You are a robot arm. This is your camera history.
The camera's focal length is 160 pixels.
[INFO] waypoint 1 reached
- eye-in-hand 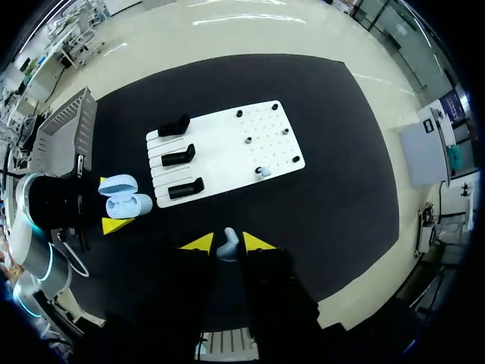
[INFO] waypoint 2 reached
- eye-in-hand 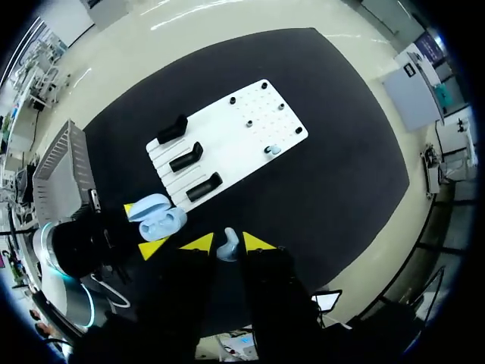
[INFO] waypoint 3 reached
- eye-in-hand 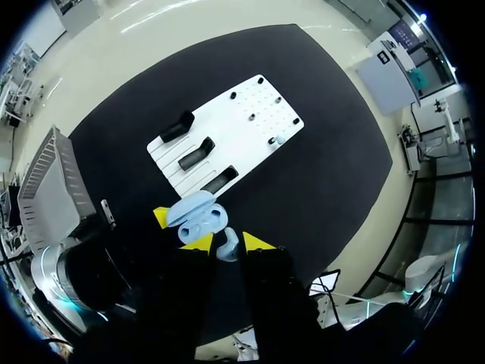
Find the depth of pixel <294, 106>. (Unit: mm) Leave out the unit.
325
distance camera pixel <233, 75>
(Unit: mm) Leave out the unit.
310
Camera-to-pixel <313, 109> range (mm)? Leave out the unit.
333
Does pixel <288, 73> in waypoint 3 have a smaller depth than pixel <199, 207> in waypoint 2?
No.
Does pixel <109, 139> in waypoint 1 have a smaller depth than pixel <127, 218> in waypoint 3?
No.
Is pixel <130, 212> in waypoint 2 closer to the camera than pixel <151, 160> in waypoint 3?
Yes.
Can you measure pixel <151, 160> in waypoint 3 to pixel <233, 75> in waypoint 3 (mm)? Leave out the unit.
254
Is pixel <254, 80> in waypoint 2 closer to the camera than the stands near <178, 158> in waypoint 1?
No.
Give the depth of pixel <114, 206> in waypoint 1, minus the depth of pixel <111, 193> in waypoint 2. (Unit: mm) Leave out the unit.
-147
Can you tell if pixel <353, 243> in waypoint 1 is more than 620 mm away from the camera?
No.
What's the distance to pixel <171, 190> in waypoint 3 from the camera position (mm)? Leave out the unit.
269
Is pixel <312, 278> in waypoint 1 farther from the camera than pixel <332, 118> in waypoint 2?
No.
